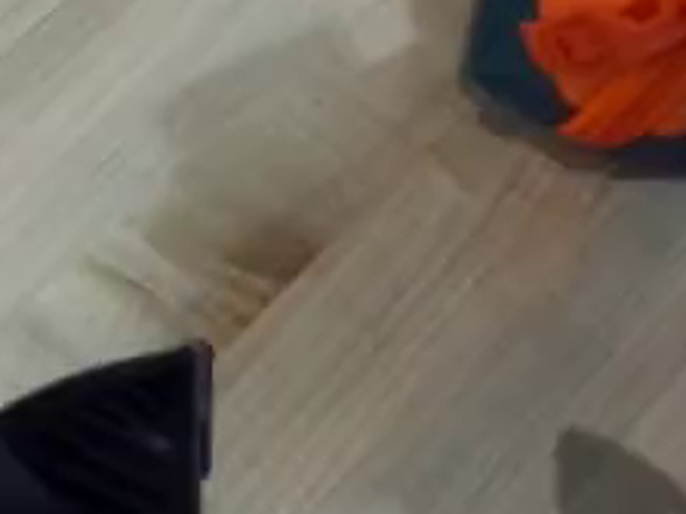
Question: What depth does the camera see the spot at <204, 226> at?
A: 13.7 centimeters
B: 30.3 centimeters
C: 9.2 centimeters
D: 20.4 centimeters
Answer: B

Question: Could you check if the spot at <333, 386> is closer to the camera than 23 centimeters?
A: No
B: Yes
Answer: A

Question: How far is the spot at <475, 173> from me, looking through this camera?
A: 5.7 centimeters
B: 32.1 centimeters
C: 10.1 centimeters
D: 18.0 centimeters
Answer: B

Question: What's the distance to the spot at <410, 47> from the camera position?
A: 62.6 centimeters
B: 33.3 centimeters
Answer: B

